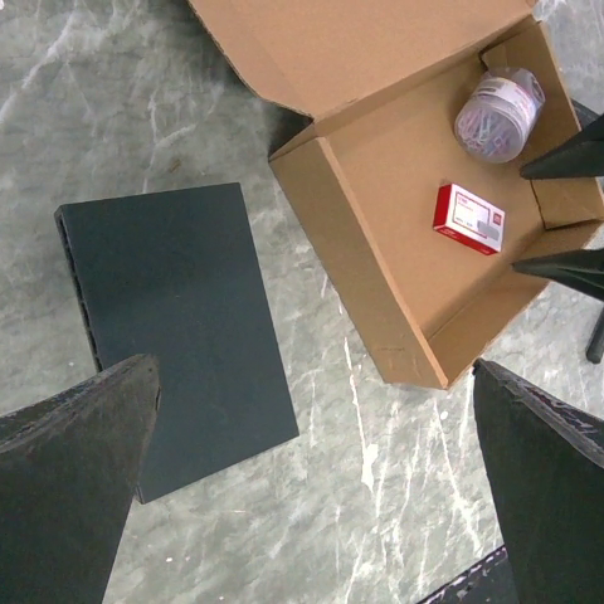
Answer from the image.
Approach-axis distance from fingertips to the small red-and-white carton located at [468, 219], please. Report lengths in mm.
257 millimetres in the pointing direction.
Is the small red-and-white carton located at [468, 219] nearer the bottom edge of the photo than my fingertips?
No.
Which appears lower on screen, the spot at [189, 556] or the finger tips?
In the picture, the spot at [189, 556] appears lower than the finger tips.
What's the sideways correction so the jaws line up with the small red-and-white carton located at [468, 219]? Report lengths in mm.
113 millimetres right, roughly.
